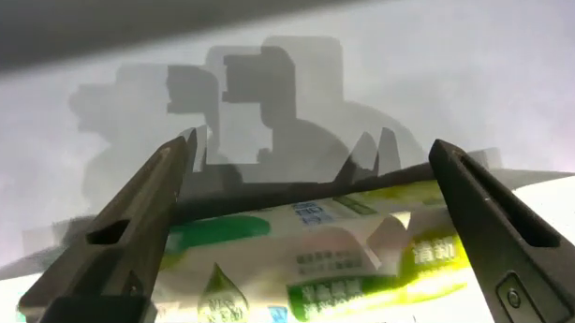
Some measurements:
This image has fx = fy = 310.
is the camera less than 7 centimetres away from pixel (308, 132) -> No
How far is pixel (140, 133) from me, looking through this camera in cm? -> 15.8
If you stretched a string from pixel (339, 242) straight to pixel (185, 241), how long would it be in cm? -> 5.8
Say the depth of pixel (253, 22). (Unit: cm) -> 16.7
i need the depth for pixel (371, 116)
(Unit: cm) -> 16.7
